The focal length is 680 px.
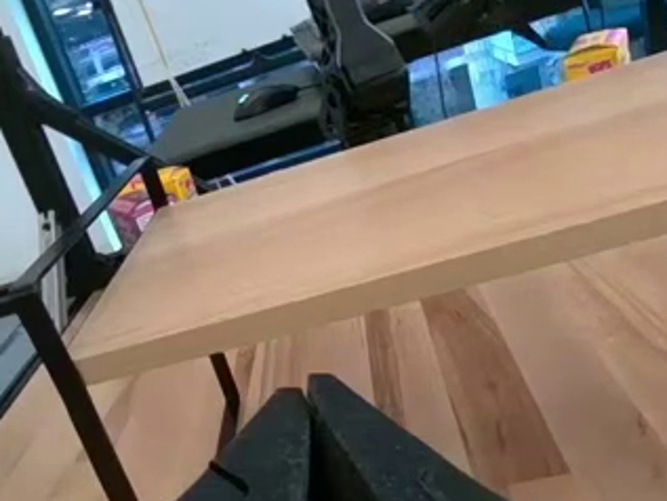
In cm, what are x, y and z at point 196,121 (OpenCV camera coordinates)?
(-26.3, -24.5, 129.3)

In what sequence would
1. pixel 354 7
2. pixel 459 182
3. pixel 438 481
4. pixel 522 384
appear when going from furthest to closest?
pixel 354 7 → pixel 522 384 → pixel 459 182 → pixel 438 481

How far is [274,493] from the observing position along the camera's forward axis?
0.066m

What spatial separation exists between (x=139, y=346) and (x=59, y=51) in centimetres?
316.3

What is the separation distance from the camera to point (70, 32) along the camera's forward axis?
298.1 centimetres

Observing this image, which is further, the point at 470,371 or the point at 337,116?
the point at 337,116

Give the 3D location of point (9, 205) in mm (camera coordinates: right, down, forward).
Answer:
(-1340, -190, 2690)

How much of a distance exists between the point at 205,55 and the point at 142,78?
11.07 inches

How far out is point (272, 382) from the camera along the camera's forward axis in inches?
19.11

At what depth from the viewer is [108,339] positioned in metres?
0.249

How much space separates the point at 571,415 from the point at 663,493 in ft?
0.219

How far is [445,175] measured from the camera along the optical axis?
1.025 feet

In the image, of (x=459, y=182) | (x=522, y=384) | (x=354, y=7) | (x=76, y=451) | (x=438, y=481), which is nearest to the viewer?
(x=438, y=481)

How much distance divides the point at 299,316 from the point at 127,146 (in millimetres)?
553

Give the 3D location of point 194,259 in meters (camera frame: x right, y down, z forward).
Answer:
(-0.063, 0.004, 0.304)

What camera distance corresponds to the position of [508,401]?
40.0cm

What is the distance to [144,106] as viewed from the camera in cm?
289.1

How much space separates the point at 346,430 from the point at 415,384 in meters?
0.363

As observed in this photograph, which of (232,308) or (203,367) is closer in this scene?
(232,308)

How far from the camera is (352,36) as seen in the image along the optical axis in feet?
2.243

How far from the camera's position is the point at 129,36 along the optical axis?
268.4 centimetres

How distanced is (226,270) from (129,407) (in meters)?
0.276

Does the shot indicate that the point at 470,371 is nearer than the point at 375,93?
Yes
